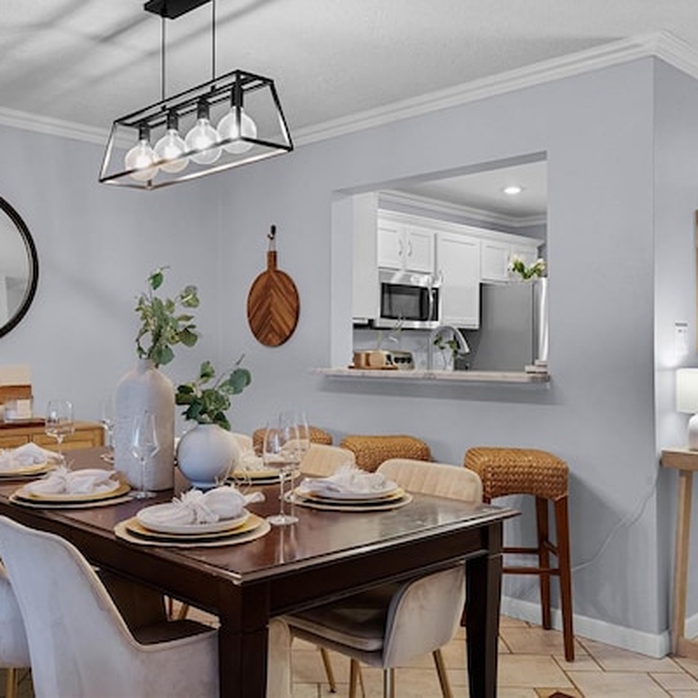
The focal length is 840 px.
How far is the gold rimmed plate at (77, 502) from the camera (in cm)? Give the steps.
Edge pixels: (9, 499), (131, 499)
Actual span ≈ 33.1 cm
Span in pixels = 131 − 9 = 122 px
Distance from the camera = focal length × actual span ÷ span in pixels = 840 × 33.1 ÷ 122 = 227.9 cm
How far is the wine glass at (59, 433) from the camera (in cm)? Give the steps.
Edge pixels: (61, 399), (61, 467)
Actual span ≈ 21.2 cm
Span in pixels = 467 − 399 = 68 px
Distance from the camera = focal length × actual span ÷ span in pixels = 840 × 21.2 ÷ 68 = 261.9 cm
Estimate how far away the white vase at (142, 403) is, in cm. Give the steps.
Edge pixels: (147, 359), (147, 489)
Actual span ≈ 37.5 cm
Span in pixels = 489 − 359 = 130 px
Distance from the camera = focal length × actual span ÷ span in pixels = 840 × 37.5 ÷ 130 = 242.3 cm
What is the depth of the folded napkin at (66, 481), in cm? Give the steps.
Edge pixels: (27, 484), (119, 484)
Actual span ≈ 25.9 cm
Span in pixels = 119 − 27 = 92 px
Distance from the camera = focal length × actual span ÷ span in pixels = 840 × 25.9 ÷ 92 = 236.5 cm
